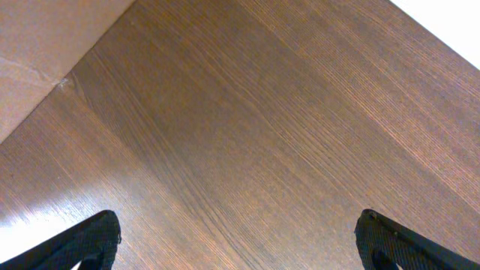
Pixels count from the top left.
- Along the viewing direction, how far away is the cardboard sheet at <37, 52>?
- approx. 13.3 in
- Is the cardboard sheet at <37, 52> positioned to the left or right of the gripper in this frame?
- left
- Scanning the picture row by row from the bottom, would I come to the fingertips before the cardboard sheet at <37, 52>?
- yes
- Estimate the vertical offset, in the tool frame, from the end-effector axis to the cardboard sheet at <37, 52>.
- 1.1 in up
